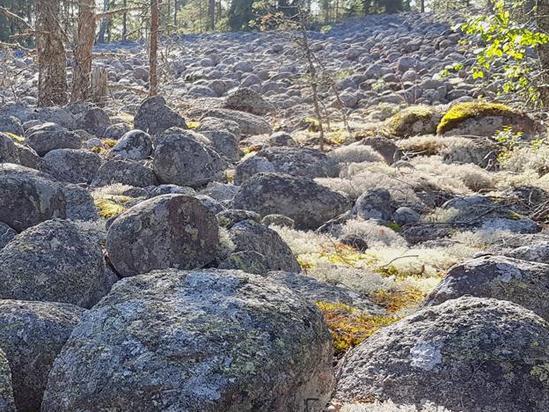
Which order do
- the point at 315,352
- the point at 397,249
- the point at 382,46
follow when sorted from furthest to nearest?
the point at 382,46
the point at 397,249
the point at 315,352

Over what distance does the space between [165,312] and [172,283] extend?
39 cm

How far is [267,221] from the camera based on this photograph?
9.65m

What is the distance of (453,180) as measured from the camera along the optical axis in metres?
13.3

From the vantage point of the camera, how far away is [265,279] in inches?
162

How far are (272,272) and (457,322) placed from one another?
2.72 metres

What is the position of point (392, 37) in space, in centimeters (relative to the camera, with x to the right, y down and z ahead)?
(648, -947, 4582)

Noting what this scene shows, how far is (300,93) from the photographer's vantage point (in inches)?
1135

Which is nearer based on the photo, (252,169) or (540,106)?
(252,169)

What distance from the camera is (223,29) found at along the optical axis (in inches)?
2481

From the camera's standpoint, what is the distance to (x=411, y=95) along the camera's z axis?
2835 cm

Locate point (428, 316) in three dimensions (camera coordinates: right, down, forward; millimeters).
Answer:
(853, 626, 4604)

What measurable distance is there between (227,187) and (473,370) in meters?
7.86

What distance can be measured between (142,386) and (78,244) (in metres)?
3.10

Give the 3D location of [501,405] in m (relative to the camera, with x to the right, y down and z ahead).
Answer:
(1.10, 0.99, 4.09)

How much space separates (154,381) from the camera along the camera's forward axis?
3238 millimetres

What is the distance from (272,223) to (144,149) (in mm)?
4646

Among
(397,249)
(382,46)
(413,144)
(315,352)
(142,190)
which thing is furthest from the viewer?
(382,46)

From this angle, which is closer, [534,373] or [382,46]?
[534,373]

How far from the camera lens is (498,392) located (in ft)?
13.5

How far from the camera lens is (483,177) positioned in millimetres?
13525

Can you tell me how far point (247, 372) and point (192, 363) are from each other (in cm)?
24

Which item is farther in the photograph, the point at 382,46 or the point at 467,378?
the point at 382,46
